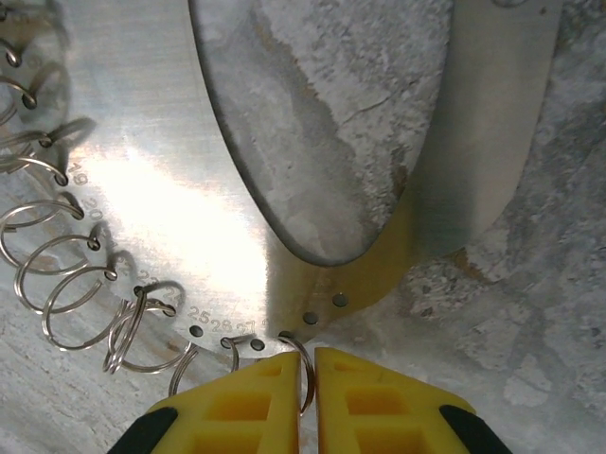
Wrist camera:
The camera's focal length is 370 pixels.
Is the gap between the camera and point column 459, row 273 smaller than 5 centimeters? no
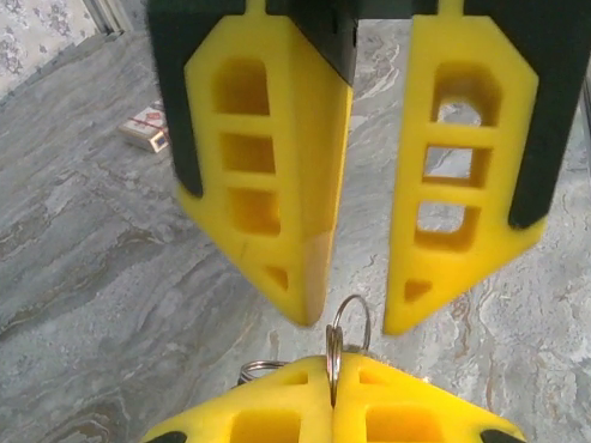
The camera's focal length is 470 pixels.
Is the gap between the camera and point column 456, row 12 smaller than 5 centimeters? no
